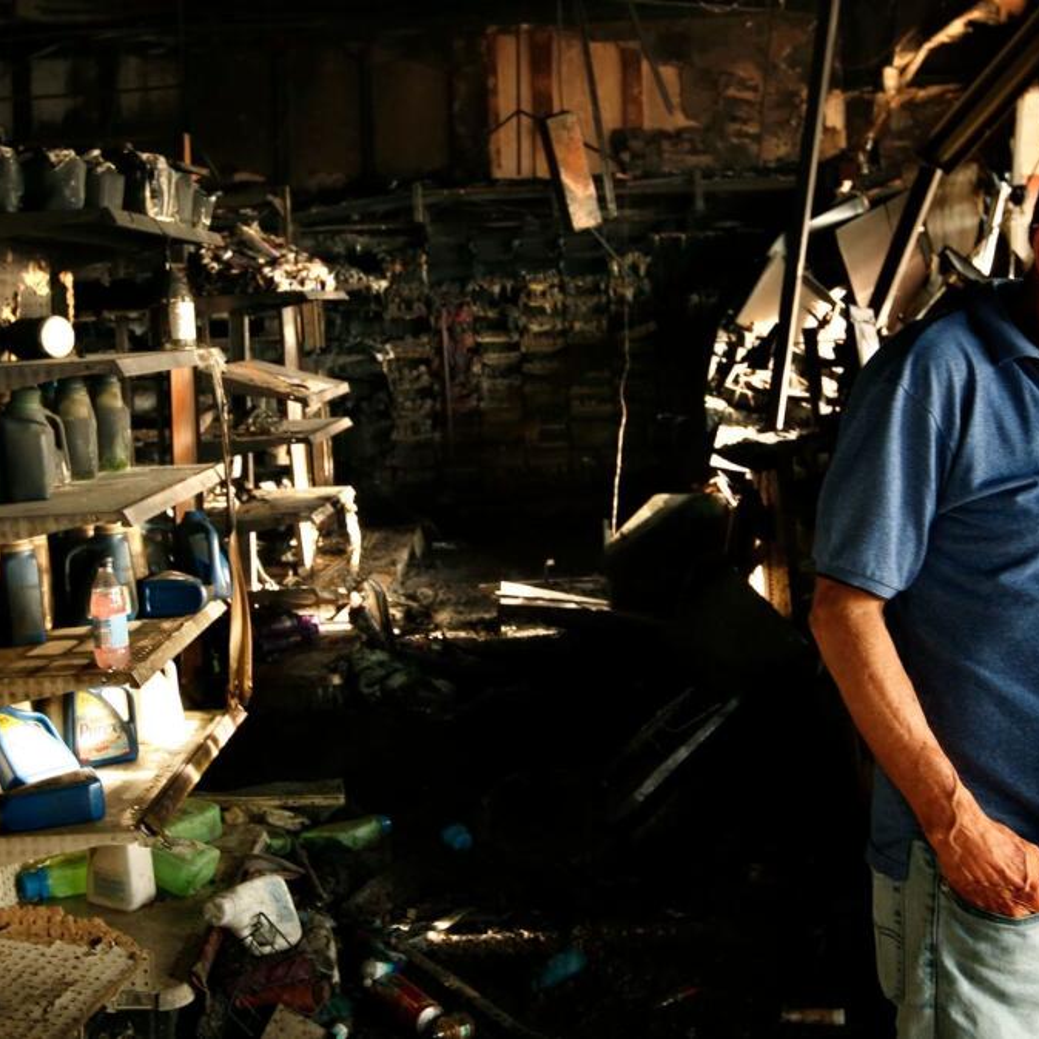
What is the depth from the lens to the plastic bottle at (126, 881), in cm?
354.2
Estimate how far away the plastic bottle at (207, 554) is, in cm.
424.2
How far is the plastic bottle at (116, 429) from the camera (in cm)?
399.2
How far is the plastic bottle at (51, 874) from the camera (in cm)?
359.8
